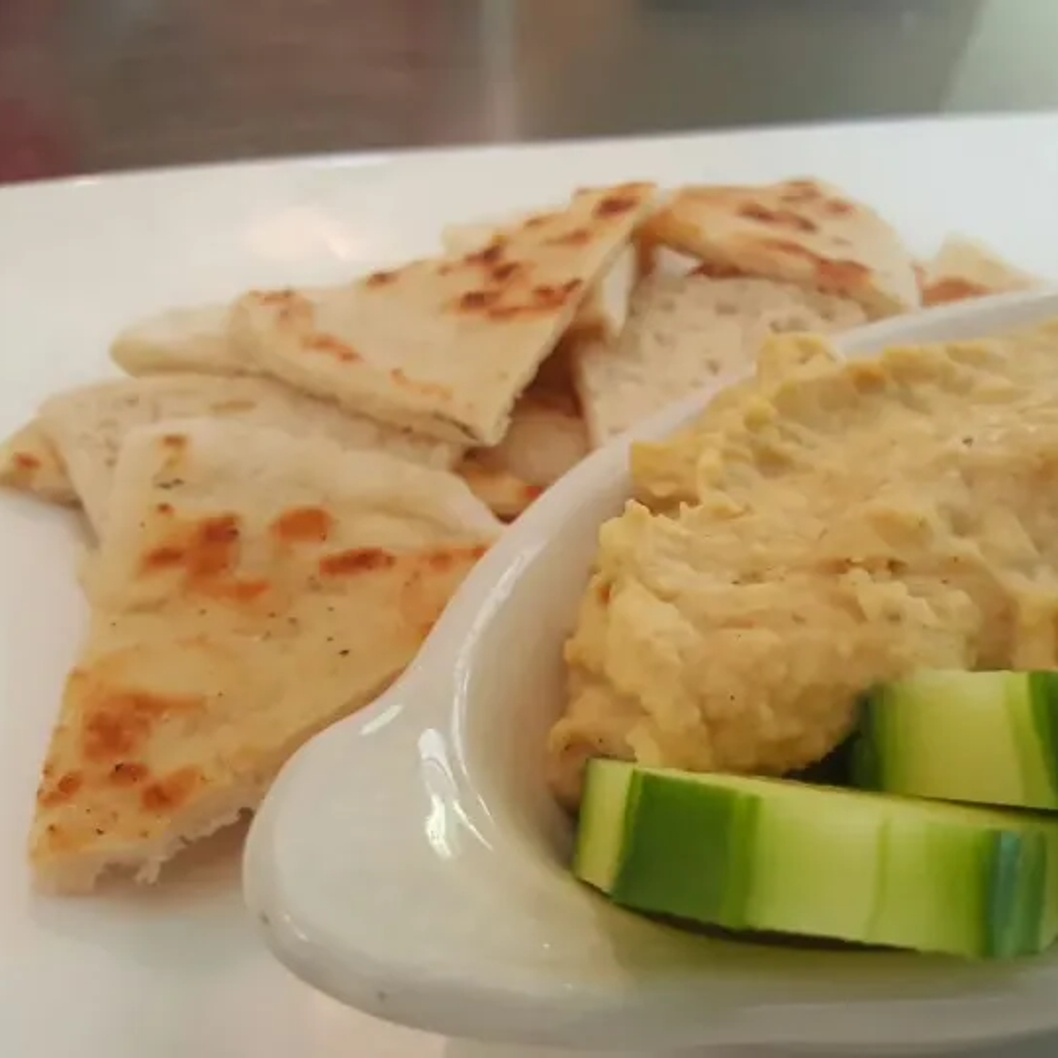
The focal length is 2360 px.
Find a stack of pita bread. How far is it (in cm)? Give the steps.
Pixel: (384, 471)
Opposite edges: (40, 784), (816, 181)
Apparent size = sqrt((816 - 40)^2 + (784 - 181)^2) = 983 px
Real size: about 13.0 cm
Depth = focal length * real size / apparent size = 2360 * 13.0 / 983 = 31.2 cm
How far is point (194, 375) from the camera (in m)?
0.333
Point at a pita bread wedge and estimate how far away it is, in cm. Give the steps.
Pixel: (234, 631)
Opposite edges: (34, 874), (379, 455)
Apparent size = sqrt((379 - 34)^2 + (874 - 455)^2) = 543 px
Real size: about 6.4 cm
Depth = focal length * real size / apparent size = 2360 * 6.4 / 543 = 27.8 cm
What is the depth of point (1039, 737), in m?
0.206
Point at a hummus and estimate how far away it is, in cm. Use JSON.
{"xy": [945, 518], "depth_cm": 23.1}
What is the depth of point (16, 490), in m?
0.307
